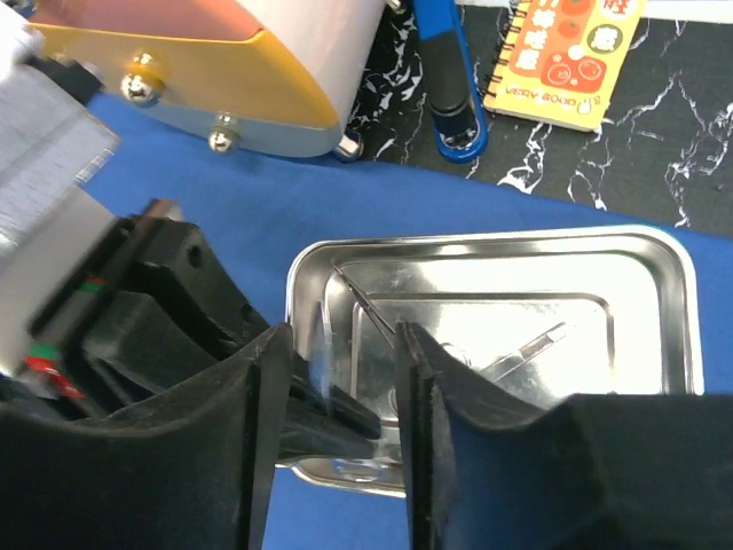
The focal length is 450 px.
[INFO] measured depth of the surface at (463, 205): 31.8 cm
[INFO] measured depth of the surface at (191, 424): 6.2 cm
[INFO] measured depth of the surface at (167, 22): 19.6 cm
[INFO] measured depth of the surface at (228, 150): 34.0 cm
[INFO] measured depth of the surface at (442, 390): 8.6 cm
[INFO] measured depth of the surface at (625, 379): 27.1 cm
